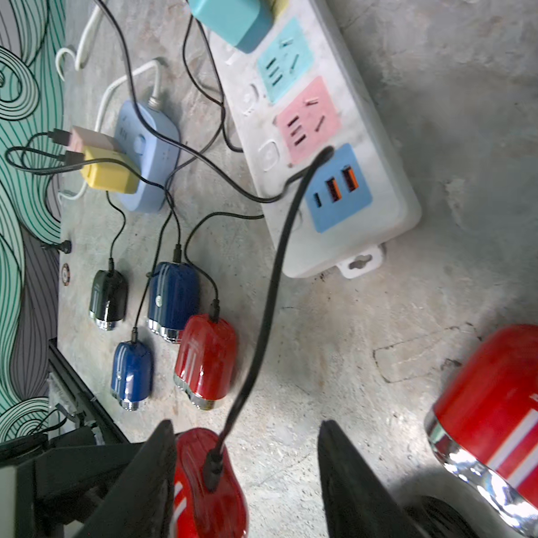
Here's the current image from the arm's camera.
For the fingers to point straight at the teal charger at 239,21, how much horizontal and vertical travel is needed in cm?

0.4 centimeters to the left; 12.8 centimeters up

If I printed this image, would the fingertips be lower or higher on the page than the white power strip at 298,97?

lower

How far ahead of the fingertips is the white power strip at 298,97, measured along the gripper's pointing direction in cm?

approximately 13.5 centimeters

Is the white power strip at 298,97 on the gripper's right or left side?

right

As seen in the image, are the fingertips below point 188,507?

no

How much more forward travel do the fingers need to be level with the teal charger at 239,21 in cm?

approximately 15.3 centimeters

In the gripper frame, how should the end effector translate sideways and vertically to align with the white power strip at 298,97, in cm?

3.1 centimeters to the right; 9.1 centimeters up

